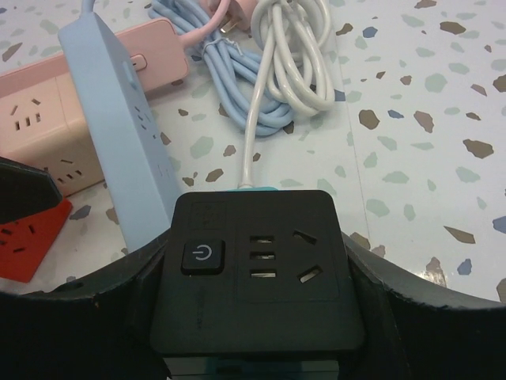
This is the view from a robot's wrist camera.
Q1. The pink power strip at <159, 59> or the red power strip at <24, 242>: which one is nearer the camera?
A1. The red power strip, by the look of it.

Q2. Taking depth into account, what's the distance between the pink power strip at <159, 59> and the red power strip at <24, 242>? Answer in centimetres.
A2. Roughly 15.0 cm.

